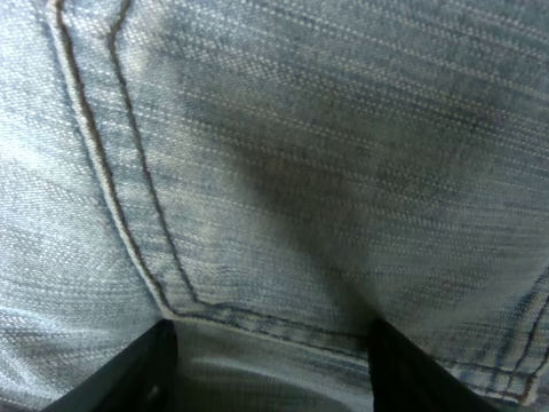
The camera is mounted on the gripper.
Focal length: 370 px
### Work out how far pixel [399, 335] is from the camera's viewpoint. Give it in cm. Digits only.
8.1

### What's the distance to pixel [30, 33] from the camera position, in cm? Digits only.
7.7

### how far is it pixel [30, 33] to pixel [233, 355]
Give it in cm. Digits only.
9.3

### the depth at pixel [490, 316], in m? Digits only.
0.109

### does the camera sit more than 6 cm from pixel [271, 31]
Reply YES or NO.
YES

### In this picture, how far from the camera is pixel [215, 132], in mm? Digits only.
87

